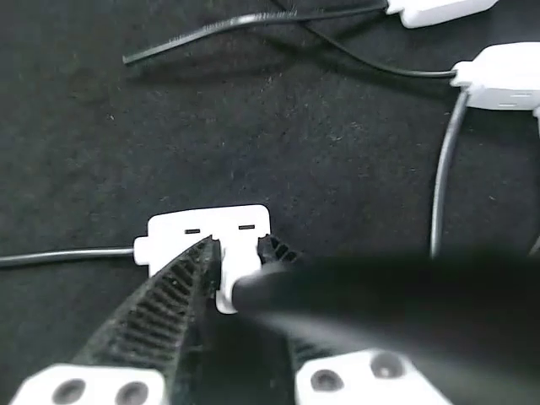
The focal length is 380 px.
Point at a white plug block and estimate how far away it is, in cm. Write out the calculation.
Pixel: (501, 79)
Endpoints: (495, 45), (495, 109)
Size in pixels = 109 - 45 = 64 px
True size: about 2.8 cm
Depth = focal length * true size / size in pixels = 380 * 2.8 / 64 = 16.6 cm
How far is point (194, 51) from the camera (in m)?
0.184
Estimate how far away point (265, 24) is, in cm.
17.3
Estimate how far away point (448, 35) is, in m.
0.190
